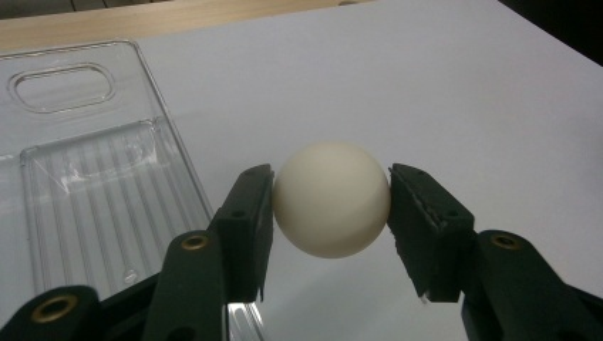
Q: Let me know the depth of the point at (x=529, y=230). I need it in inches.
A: About 10.0 inches from the camera.
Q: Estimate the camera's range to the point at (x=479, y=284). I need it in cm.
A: The camera is 6.6 centimetres from the point at (x=479, y=284).
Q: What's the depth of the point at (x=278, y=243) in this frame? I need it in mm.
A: I'd estimate 213 millimetres.
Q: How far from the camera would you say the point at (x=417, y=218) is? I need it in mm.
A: I'd estimate 78 millimetres.
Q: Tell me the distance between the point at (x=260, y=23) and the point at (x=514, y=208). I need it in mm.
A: Around 324 millimetres, point to point.
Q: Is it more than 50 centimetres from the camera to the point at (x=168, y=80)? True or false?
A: false
